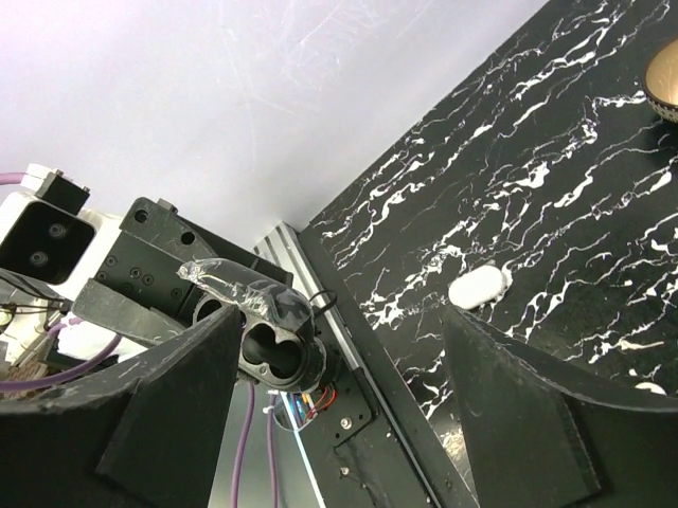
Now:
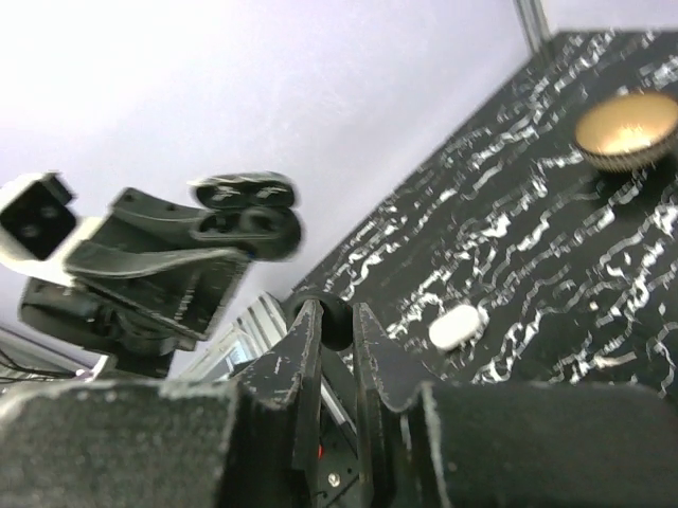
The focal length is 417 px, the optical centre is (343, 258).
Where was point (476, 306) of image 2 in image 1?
[500, 267]
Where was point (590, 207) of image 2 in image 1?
[644, 163]
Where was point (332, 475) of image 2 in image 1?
[344, 420]
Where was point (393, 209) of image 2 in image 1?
[420, 140]
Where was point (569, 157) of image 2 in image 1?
[631, 95]
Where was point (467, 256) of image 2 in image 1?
[497, 207]
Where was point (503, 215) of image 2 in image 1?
[543, 163]
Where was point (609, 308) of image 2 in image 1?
[646, 289]
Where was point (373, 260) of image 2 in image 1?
[395, 199]
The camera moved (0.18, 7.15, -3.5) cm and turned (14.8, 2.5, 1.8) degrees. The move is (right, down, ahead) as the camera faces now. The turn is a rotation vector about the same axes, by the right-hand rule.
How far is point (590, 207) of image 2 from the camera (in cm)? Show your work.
Same point in image 1: (644, 163)
Lens distortion: small
Without the rotation = (644, 163) rotated by (-14.8, -2.5, -1.8) degrees = (608, 265)
Parallax in y = 265 - 207 = 58 px
Pixels from centre = 265 - 258 = 7 px
Depth = (focal length × move down - pixels from centre × move ahead) / parallax = (417 × 7.15 - 7 × (-3.5)) / 58 = (2981.55 - (-24.5)) / 58 = 3006.05 / 58 = 51.8 cm
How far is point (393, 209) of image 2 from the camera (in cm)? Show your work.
Same point in image 1: (420, 140)
Lens distortion: small
Without the rotation = (420, 140) rotated by (-14.8, -2.5, -1.8) degrees = (397, 249)
Parallax in y = 249 - 209 = 40 px
Pixels from centre = 249 - 258 = -9 px
Depth = (focal length × move down - pixels from centre × move ahead) / parallax = (417 × 7.15 - (-9) × (-3.5)) / 40 = (2981.55 - 31.5) / 40 = 2950.05 / 40 = 73.8 cm
